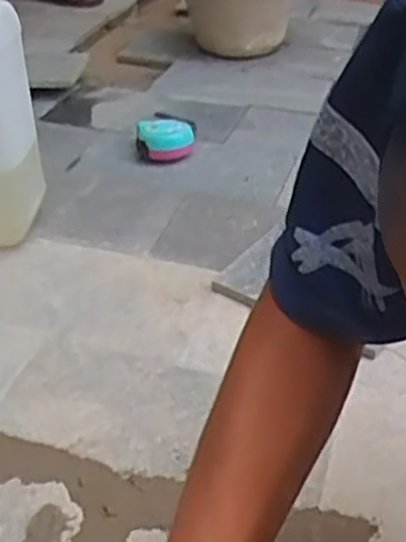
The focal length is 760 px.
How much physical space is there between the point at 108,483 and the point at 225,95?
767mm

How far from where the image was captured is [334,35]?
57.87 inches

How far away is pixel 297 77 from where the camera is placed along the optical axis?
1310 millimetres

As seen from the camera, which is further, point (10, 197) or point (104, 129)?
point (104, 129)

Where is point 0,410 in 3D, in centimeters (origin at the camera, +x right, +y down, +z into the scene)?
(-17.7, 12.2, 69.1)

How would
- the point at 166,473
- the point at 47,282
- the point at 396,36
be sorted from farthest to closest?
the point at 47,282 > the point at 166,473 > the point at 396,36

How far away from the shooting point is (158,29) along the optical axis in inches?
61.39

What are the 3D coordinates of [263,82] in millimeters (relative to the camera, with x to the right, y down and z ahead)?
(104, -324, 1285)

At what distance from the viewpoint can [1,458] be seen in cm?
64.9

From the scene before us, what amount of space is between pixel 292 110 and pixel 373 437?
680 mm

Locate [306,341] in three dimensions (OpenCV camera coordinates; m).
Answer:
(0.056, 0.038, 0.406)

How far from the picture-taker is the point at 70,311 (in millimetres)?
786

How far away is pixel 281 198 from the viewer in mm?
981

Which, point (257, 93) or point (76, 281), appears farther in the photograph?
point (257, 93)

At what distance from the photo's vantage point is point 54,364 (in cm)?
73.4

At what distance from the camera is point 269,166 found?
3.449 ft

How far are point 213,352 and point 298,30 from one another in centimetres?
92.9

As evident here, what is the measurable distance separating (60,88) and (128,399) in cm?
71.7

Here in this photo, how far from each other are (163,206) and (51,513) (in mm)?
439

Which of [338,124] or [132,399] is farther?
[132,399]

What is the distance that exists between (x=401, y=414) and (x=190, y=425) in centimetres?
18.7

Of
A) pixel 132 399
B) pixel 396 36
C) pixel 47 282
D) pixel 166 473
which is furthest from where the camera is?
pixel 47 282

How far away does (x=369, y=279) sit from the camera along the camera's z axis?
0.37 m
